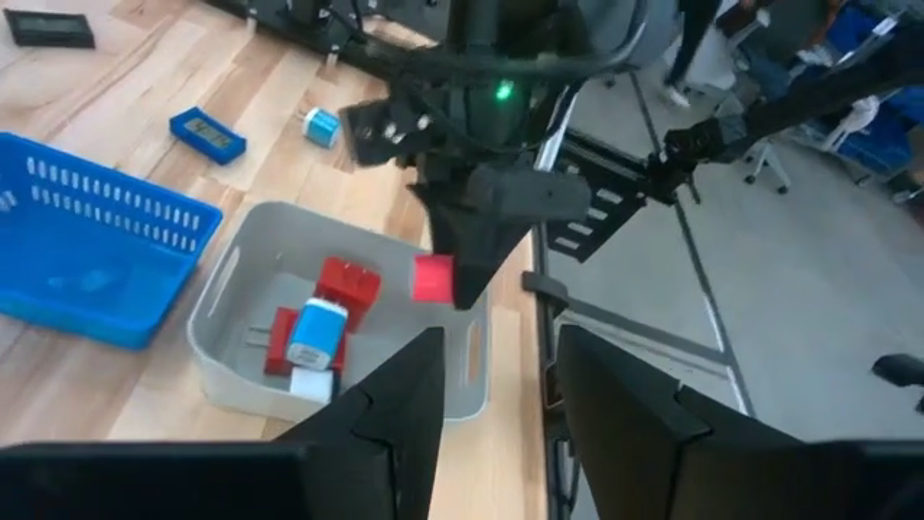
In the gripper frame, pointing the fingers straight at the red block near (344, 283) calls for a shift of 0.10m to the left and 0.08m down.
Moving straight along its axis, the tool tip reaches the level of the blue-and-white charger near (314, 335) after 0.19m.
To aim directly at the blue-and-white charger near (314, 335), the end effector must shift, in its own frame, down.
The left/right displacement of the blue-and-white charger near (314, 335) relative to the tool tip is 0.12m to the left.
